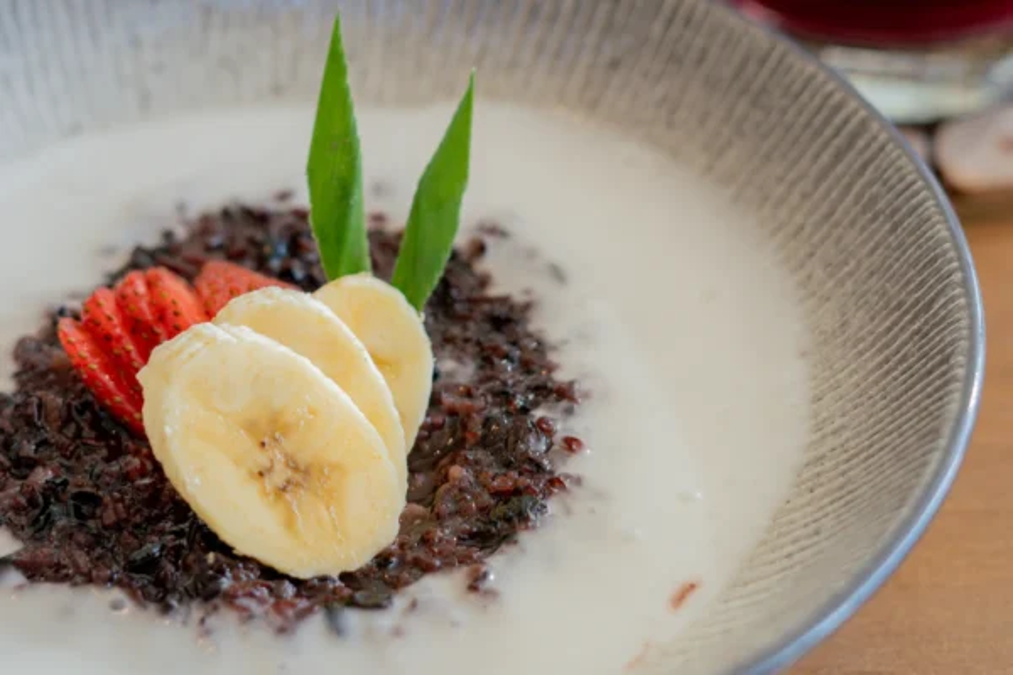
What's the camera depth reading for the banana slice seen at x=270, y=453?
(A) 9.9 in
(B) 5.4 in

A

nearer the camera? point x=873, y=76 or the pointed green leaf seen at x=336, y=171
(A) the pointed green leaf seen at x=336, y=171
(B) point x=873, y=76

A

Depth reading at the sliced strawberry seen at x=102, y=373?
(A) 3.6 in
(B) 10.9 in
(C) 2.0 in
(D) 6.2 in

B

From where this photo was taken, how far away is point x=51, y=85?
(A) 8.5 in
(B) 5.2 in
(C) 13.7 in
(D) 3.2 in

C

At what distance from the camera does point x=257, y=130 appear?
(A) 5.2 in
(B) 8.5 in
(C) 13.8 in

C

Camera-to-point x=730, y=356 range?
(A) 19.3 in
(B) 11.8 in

B

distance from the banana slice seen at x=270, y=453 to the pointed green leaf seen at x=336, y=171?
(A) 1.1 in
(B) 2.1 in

B

